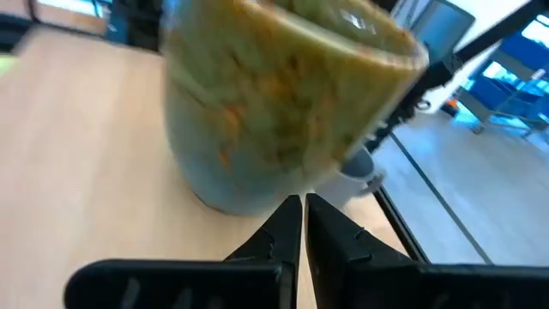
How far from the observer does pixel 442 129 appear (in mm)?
2826

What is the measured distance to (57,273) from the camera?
0.109m

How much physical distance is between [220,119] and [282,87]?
0.028 metres

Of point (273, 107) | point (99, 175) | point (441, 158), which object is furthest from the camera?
point (441, 158)

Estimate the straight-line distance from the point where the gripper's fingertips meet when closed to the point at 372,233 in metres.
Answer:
0.329

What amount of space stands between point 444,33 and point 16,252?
3.116 m

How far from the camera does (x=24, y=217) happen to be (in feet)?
0.389

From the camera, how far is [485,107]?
296.9 cm

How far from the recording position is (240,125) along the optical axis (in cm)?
9.7

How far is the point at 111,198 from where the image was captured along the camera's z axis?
13.8 cm

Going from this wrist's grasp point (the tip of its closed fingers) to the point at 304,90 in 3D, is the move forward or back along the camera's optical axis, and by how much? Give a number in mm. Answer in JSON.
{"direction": "back", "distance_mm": 28}

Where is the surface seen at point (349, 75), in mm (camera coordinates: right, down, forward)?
(21, -23, 79)

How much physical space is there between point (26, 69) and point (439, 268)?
0.237m

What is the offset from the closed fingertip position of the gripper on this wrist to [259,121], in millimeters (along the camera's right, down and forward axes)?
(-16, -31, -17)

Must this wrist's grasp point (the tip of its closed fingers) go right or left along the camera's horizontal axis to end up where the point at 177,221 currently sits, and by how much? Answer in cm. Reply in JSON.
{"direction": "left", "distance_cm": 6.2}

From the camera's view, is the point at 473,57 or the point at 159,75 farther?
the point at 473,57

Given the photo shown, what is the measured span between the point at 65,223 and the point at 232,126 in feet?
0.300

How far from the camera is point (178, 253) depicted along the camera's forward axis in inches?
5.22

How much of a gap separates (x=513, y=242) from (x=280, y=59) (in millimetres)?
2482

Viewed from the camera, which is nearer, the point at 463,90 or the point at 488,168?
the point at 488,168

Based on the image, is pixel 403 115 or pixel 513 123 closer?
pixel 403 115

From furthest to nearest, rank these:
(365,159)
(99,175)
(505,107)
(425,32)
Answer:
(505,107), (425,32), (365,159), (99,175)

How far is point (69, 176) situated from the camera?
0.138 m

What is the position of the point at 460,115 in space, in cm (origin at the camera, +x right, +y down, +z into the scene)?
(210.5, -48.2, 316.1)

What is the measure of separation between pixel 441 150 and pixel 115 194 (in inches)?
109.99

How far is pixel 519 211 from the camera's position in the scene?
2.207 meters

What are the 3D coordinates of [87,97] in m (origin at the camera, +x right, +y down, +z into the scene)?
(-0.122, -0.039, 0.177)
